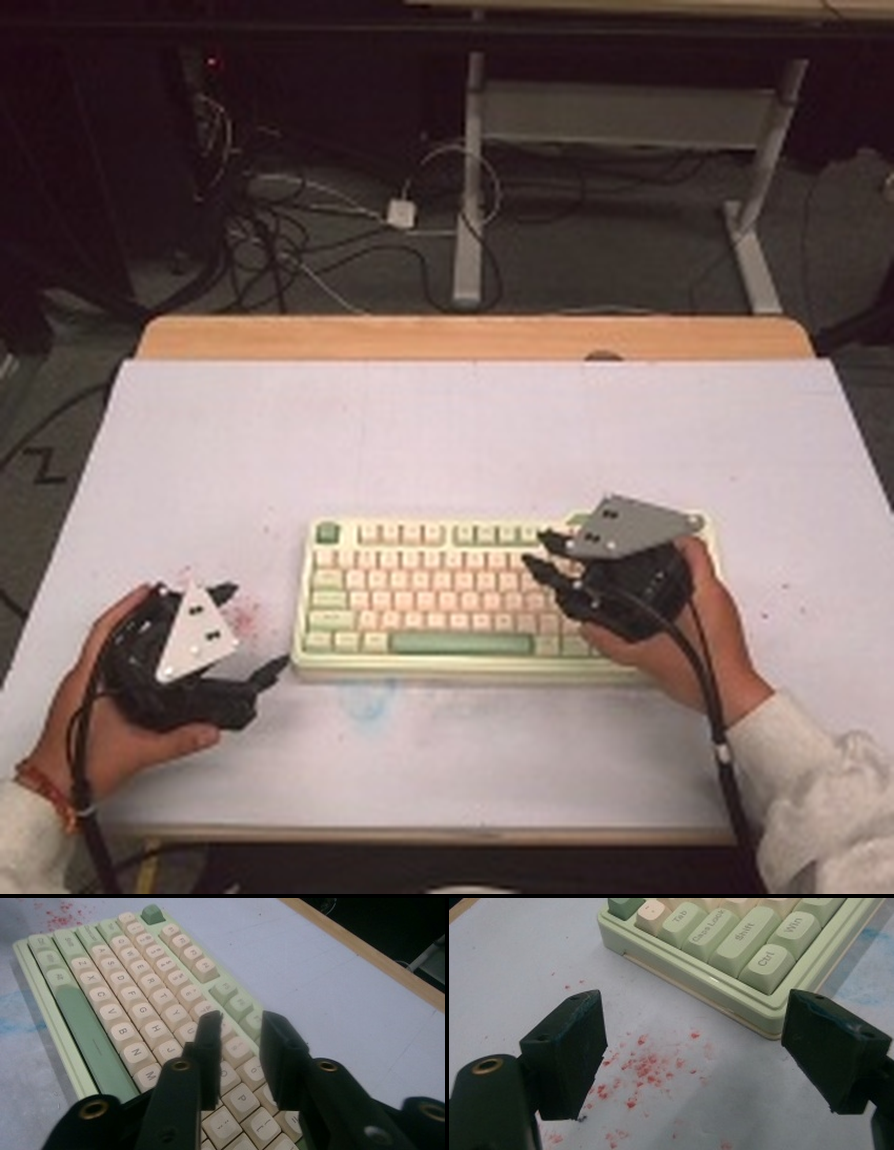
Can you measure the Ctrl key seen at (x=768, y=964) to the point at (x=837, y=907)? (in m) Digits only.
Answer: 0.052
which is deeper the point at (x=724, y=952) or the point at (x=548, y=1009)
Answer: point at (x=548, y=1009)
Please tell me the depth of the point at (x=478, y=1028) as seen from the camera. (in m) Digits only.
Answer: 0.207
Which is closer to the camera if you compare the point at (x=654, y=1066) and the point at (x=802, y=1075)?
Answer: point at (x=802, y=1075)
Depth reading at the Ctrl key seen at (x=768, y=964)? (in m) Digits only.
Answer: 0.119
